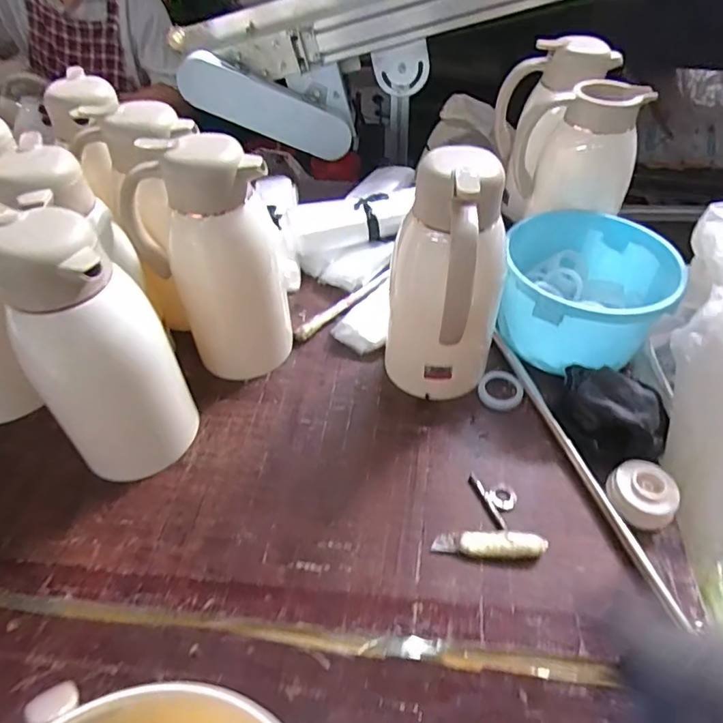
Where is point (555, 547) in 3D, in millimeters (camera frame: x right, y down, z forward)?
(198, 189, 530)

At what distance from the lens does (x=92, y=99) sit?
65.6cm

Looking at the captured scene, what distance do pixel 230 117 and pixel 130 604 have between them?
0.910 meters

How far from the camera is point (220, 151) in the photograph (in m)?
0.546

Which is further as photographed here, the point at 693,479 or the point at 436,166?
the point at 693,479

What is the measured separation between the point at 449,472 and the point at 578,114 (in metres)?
0.505

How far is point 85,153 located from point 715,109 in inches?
90.21

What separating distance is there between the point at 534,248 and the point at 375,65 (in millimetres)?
522

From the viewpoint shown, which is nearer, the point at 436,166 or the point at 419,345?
the point at 436,166

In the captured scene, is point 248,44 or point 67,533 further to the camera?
point 248,44

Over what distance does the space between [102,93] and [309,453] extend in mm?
531

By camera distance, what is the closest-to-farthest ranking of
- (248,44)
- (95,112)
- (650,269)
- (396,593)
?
(396,593), (95,112), (650,269), (248,44)

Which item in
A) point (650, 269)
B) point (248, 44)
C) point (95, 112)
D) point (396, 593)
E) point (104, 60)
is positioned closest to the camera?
point (396, 593)

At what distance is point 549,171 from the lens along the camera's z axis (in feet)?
2.459

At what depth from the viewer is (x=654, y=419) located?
0.562 metres

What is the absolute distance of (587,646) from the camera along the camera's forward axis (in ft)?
1.532

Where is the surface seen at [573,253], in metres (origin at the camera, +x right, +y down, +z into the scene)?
(0.310, -0.158, 0.760)

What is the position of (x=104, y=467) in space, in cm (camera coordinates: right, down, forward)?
(-27.4, 11.3, 55.6)

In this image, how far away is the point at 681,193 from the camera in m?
1.854

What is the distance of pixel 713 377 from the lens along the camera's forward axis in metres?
0.540

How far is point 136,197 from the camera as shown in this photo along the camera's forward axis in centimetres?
58.4

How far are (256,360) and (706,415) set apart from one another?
0.516 metres

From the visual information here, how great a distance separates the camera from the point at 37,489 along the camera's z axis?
55.7cm
